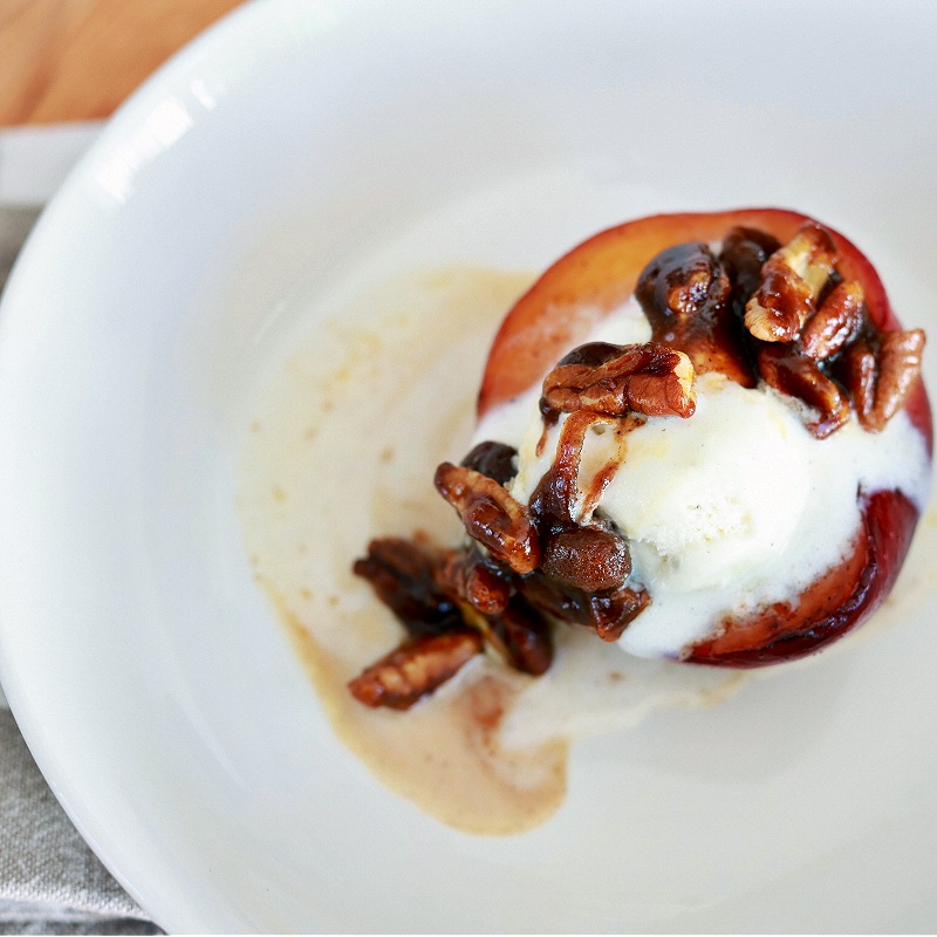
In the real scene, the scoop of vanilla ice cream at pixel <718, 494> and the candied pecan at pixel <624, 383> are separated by 2 centimetres, point to point.
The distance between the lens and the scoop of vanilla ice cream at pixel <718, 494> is 24 centimetres.
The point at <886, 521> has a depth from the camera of 25 centimetres.
